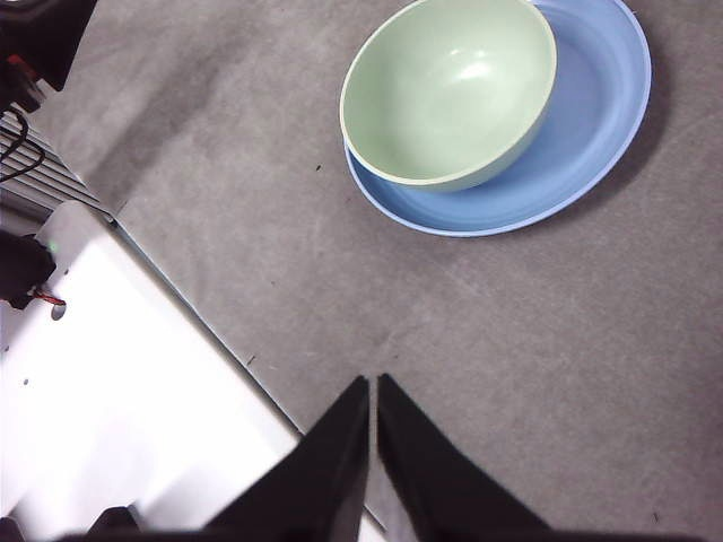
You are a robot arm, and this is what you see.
> Is it the case that the bowl at column 449, row 93 lies farther from the camera than the spot at column 36, row 237? Reply YES or NO.
NO
> Camera-wise, the spot at column 480, row 480 or the plate at column 589, row 124, which is closer?
spot at column 480, row 480
> Along the viewing direction, how far away is the spot at column 445, row 391? Answer in cm. Number only.
31.3
> Can you tell me whether the spot at column 608, row 150 or the spot at column 237, row 305 is closer to the camera?
spot at column 608, row 150
> what's the real distance the bowl at column 449, row 93 to the plate at column 589, row 124
Answer in cm. Number only.
10.0
> Tell me how far into the scene the spot at column 507, row 62 sits, measured from the camera. Answer in cm. Number only.
34.3
> the depth at the spot at column 229, row 388? Answer in cm. Number only.
37.3
> How much is the distance from the spot at column 507, row 62 to the spot at column 445, row 391? Answer in cm. Number only.
22.1
